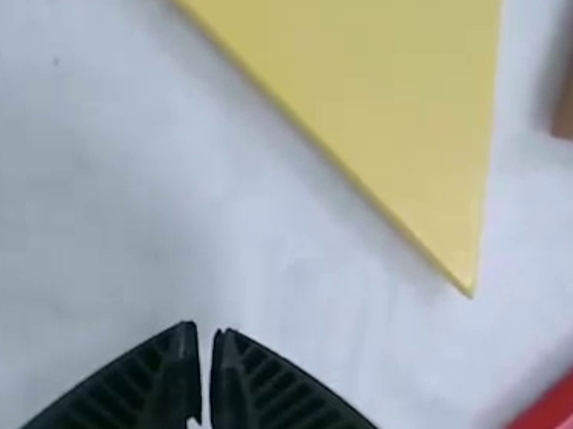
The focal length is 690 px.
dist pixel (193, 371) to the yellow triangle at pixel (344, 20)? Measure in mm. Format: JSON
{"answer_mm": 63}

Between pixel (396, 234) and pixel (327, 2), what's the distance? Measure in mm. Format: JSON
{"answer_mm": 43}

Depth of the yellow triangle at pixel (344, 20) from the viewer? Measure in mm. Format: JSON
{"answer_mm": 111}

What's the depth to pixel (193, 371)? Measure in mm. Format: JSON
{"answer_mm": 116}

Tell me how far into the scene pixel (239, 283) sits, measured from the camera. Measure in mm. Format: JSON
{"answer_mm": 126}

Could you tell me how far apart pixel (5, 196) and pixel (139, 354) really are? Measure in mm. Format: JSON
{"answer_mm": 36}

